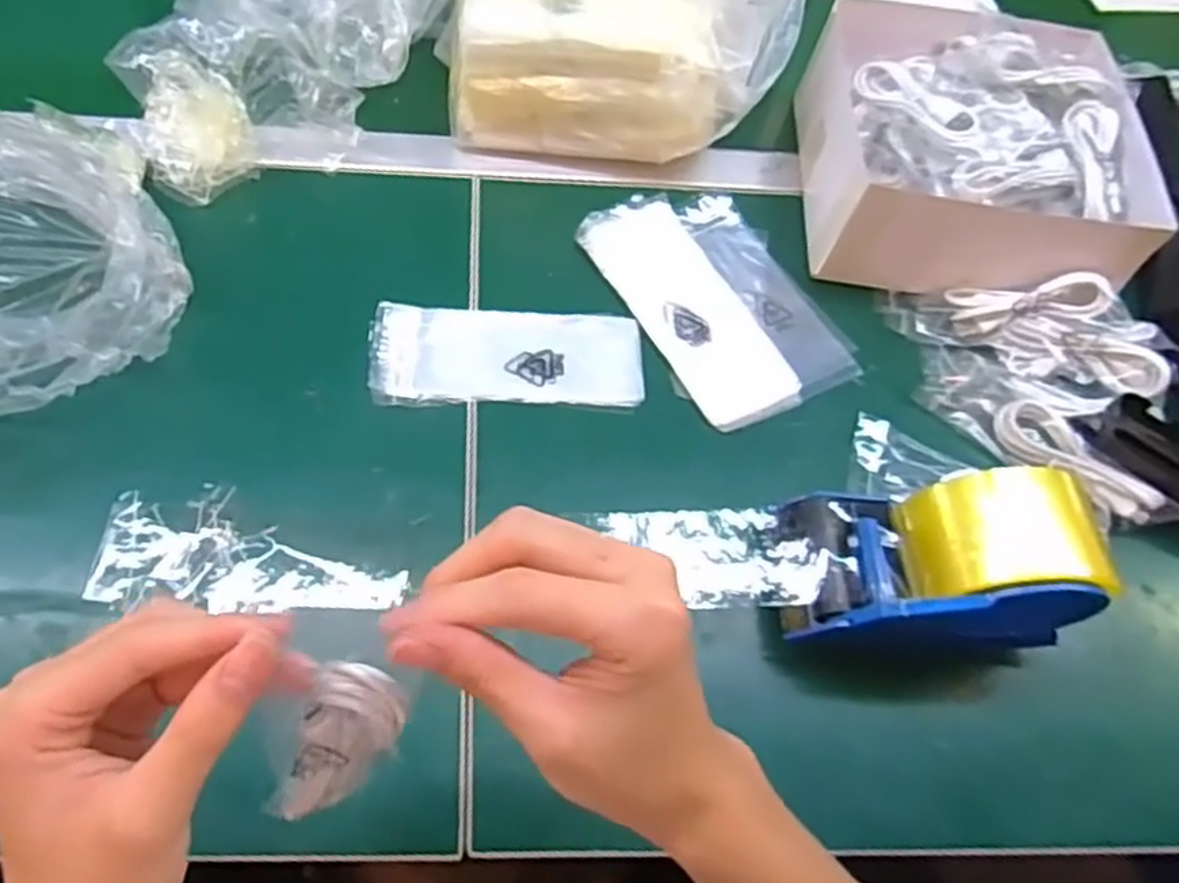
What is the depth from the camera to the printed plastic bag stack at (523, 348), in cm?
55.4
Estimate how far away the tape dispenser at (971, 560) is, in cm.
44.7
